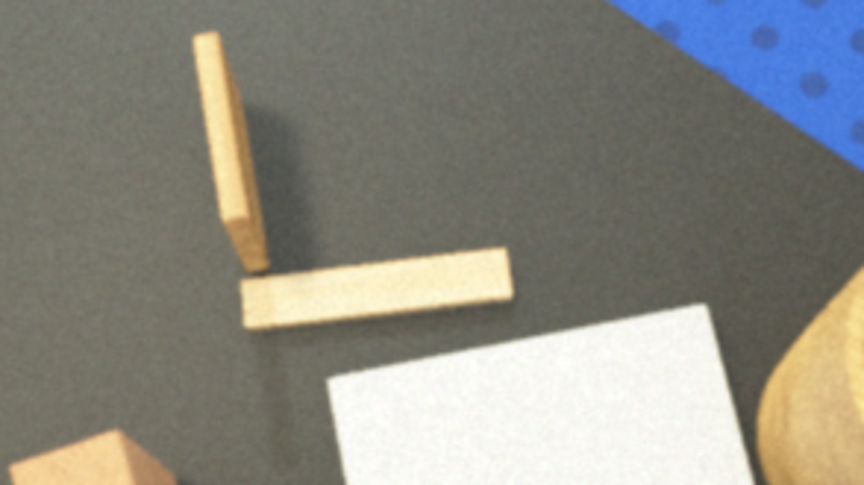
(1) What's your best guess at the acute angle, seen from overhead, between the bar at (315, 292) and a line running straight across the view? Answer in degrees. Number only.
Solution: 7
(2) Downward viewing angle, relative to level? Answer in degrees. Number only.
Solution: 71
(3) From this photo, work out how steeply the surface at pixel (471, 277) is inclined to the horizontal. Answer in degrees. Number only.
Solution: 0
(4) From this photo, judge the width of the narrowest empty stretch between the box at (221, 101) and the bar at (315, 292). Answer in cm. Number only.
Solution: 0.4
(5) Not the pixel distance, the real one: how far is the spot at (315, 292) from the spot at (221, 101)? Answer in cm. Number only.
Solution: 6.7
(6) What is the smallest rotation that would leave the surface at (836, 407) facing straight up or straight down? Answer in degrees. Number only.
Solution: 90
